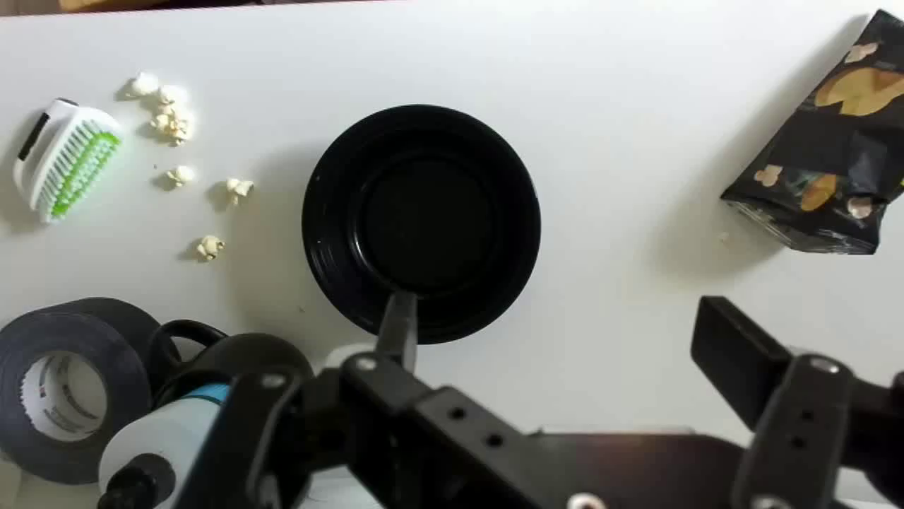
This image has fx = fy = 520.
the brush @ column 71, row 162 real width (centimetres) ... 6.9
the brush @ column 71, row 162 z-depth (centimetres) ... 42.5
